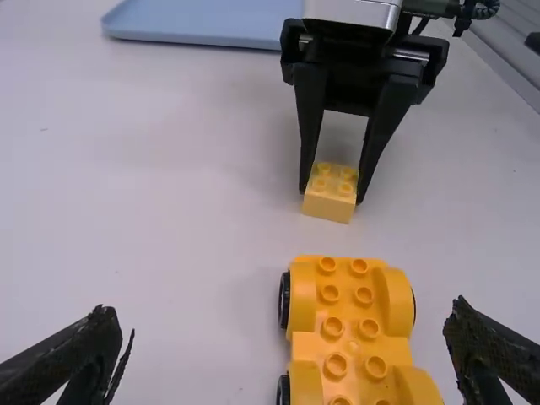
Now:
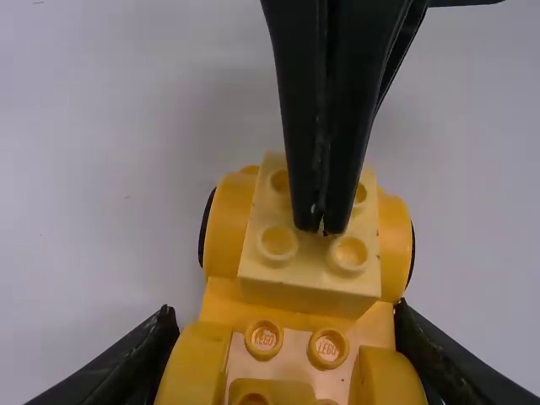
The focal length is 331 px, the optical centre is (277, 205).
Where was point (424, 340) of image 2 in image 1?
on the gripper
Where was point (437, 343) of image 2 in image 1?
on the gripper
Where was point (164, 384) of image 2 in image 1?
on the gripper
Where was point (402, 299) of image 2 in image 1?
on the gripper
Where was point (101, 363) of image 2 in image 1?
on the gripper
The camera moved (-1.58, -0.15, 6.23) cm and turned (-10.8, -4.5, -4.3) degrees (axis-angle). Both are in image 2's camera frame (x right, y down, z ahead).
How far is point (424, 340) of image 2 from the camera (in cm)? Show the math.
Same point in image 1: it moves with the camera, so can't triangulate
Depth ≈ 7.4 cm
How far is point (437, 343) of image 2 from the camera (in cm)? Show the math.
Same point in image 1: it moves with the camera, so can't triangulate
Depth ≈ 6.9 cm
